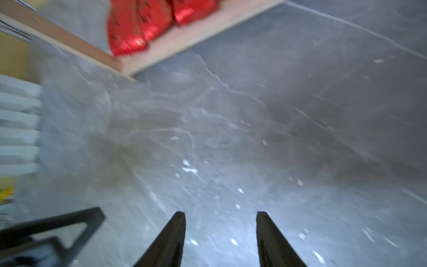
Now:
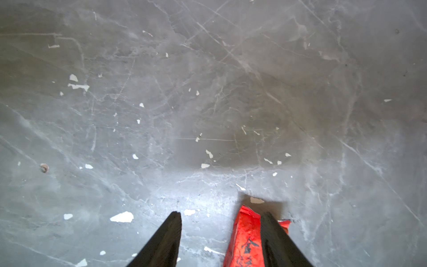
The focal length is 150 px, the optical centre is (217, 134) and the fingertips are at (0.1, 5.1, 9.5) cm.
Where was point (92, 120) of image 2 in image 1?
[198, 200]
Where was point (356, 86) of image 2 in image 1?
out of view
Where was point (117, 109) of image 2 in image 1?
[219, 192]
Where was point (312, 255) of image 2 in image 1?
out of view
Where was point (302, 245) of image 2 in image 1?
out of view
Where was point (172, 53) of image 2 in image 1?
[270, 141]
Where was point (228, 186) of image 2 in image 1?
out of view
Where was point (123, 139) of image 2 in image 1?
[223, 221]
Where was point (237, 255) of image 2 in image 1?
out of view
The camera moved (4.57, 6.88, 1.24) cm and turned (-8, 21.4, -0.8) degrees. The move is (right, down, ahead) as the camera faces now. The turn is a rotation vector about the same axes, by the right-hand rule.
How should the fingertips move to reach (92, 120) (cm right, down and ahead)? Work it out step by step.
Same point in image 1: (198, 200)
Lens distortion: small, but non-square pixels can throw off triangulation
Estimated depth ≈ 17.3 cm
Right of the camera ≈ -14.6 cm
Down from the camera ≈ -1.5 cm
Offset = (right, down, depth) − fingertips = (-14.6, -1.5, 17.3) − (0.1, 5.1, 9.5) = (-14.7, -6.6, 7.8) cm
Would closing now pinch that exact spot? no
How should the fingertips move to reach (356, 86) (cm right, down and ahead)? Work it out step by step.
Same point in image 1: out of view, so can't triangulate
Estimated depth ≈ 17.6 cm
Right of the camera ≈ 16.3 cm
Down from the camera ≈ -5.2 cm
Offset = (right, down, depth) − fingertips = (16.3, -5.2, 17.6) − (0.1, 5.1, 9.5) = (16.2, -10.3, 8.1) cm
Would closing now pinch that exact spot? no
